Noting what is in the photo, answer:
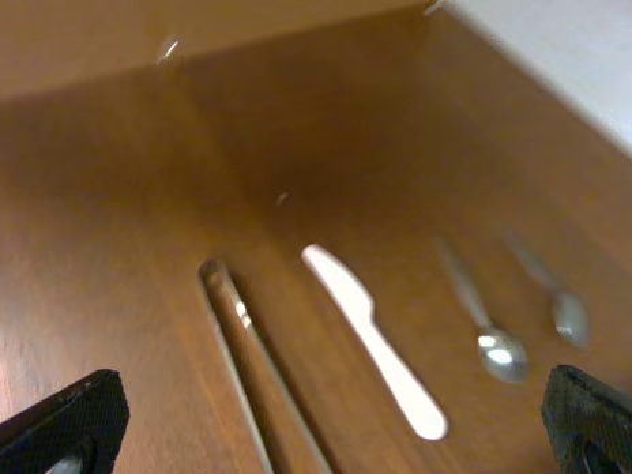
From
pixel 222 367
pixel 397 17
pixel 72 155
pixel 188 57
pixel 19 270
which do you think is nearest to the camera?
pixel 222 367

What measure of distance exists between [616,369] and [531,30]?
0.41m

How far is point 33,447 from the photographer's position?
0.230ft

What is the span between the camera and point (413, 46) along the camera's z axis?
0.56 meters

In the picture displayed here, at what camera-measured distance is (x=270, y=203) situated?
40.7cm

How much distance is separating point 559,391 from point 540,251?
346 millimetres

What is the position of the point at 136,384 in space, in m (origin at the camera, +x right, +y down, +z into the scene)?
(-0.123, 0.102, 0.311)

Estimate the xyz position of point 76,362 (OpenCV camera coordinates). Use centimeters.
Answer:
(-16.7, 8.8, 31.7)

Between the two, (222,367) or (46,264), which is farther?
(46,264)

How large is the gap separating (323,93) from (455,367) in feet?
1.07

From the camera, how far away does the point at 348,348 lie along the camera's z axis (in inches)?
13.18

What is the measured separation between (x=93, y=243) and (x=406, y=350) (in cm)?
26.8

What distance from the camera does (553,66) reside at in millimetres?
526

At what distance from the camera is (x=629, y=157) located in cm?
47.6

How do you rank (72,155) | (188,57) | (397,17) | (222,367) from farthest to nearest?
(397,17), (188,57), (72,155), (222,367)

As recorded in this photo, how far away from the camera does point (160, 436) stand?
11.56 inches

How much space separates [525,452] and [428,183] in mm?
247

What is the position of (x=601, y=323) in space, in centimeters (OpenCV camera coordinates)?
(24.1, 7.3, 35.9)

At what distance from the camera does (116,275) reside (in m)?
0.36

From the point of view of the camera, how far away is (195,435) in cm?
29.5

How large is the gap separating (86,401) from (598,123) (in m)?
0.59

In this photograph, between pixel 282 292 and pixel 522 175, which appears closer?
pixel 282 292

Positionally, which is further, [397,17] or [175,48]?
[397,17]
